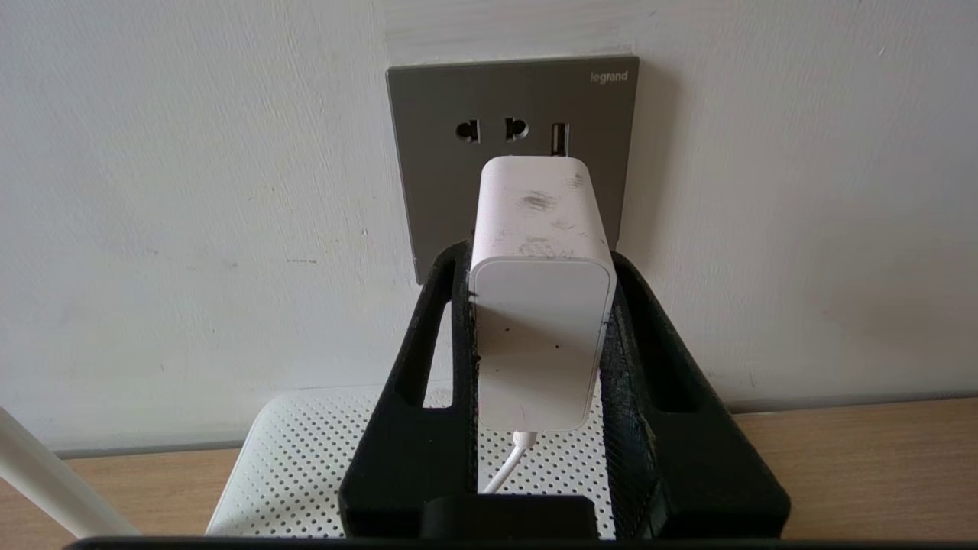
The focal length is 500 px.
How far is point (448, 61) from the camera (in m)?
0.16
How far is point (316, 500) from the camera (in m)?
0.20
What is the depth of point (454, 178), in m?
0.18
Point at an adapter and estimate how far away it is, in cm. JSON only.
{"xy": [541, 305], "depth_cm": 10.5}
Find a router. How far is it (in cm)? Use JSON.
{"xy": [306, 457], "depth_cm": 21.7}
